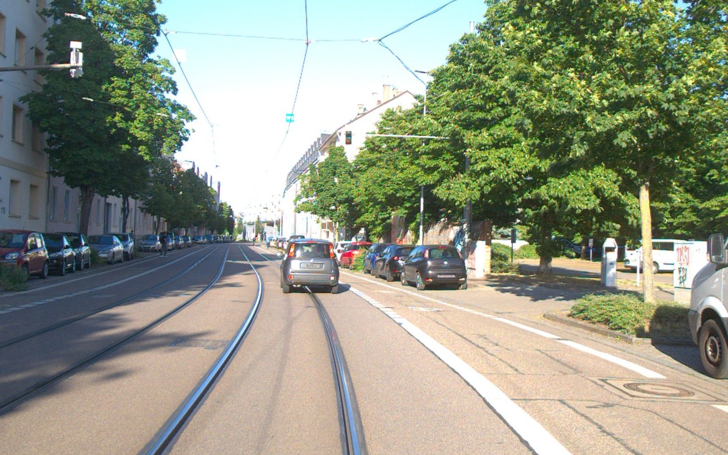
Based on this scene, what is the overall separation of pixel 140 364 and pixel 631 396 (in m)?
5.50

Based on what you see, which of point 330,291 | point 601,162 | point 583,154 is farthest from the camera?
point 330,291

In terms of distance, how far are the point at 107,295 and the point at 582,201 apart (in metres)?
15.1

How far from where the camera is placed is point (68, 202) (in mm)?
44258

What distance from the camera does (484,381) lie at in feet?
25.8

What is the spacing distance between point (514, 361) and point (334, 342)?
311 centimetres

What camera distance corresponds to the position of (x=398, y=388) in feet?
24.9

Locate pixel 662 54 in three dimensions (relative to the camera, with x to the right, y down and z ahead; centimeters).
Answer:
(498, -274, 1218)

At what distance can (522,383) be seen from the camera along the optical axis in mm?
7896

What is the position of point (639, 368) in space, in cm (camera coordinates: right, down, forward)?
(344, 168, 909)

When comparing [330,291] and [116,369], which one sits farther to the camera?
[330,291]

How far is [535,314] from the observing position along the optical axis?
53.6 feet

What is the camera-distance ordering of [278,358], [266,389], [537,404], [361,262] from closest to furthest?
1. [537,404]
2. [266,389]
3. [278,358]
4. [361,262]

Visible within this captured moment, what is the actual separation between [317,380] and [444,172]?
86.1 ft

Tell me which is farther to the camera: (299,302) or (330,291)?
(330,291)

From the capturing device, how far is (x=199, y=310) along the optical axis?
49.6 ft

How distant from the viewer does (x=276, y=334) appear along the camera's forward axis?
11699 mm

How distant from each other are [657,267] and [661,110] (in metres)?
3.00

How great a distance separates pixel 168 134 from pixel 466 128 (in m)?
14.2

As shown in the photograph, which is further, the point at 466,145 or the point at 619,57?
the point at 466,145

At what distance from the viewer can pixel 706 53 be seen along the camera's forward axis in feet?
37.9

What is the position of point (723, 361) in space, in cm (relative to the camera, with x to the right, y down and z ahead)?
(428, 152, 867)

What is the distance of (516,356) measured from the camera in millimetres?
9736
